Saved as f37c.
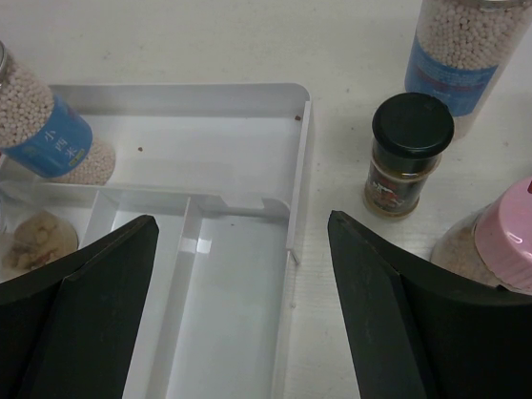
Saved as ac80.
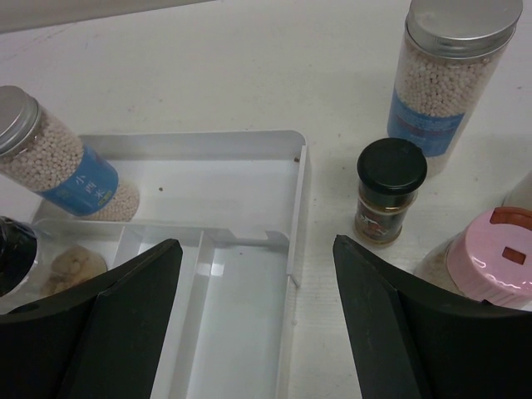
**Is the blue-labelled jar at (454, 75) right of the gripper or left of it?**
right

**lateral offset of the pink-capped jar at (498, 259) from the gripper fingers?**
right: 12.0 cm

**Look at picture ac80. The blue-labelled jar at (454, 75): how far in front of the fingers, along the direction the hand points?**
approximately 10.1 cm

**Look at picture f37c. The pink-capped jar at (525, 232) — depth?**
approximately 15.9 cm

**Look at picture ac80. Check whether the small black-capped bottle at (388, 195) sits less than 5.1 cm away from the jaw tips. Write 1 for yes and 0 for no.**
0

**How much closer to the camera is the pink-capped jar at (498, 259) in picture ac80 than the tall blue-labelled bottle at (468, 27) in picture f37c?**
3.9 cm

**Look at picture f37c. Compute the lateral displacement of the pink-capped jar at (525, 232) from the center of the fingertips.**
right: 12.1 cm

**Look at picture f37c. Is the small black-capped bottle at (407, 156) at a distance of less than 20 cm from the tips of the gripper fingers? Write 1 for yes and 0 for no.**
1

